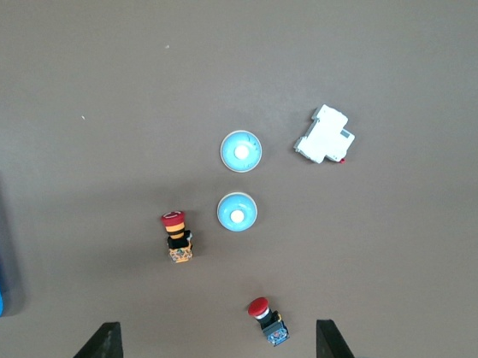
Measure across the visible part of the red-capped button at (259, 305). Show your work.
Actual size ≈ 3.7 cm
Edges: (250, 314), (266, 299)
Size in pixels = √((266 - 250)² + (314 - 299)²) = 22 px
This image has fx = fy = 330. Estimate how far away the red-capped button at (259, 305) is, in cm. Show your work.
Depth = focal length · actual size / size in pixels = 330 · 3.7 / 22 = 55.5 cm
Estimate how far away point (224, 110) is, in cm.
51.0
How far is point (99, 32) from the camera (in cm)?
48.4
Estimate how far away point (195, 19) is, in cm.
48.3
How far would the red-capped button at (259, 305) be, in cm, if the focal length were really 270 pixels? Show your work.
Depth = focal length · actual size / size in pixels = 270 · 3.7 / 22 = 45.4 cm
